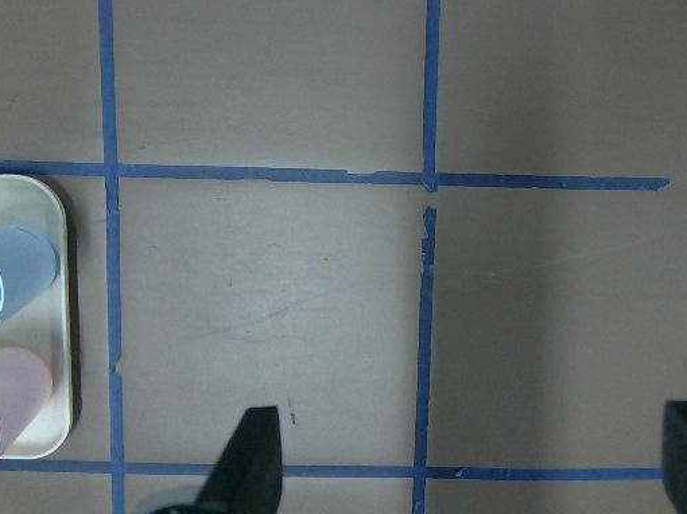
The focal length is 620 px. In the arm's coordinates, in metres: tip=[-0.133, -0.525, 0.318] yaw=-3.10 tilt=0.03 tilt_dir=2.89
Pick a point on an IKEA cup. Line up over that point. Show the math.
IKEA cup: pixel (19, 254)
Spot straight below the gripper: (424, 220)
Offset right in the image: about -0.274 m
Offset up in the image: about -0.012 m
Image right, in the arm's axes = (cos(yaw), sin(yaw)) = (cos(-3.10), sin(-3.10)) = (-0.999, -0.042)
Image up, in the arm's axes = (-sin(yaw), cos(yaw)) = (0.042, -0.999)
Move = offset right * image right + offset up * image up = -0.274 * (-0.999, -0.042) + (-0.012) * (0.042, -0.999) = (0.273, 0.023) m
New position = tip + move = (-0.133, -0.525) + (0.273, 0.023) = (0.140, -0.502) m
Length of the move = sqrt(0.273^2 + 0.023^2) = 0.274 m
Lined up already (within 0.02 m)? 0.274 >= 0.02, so no
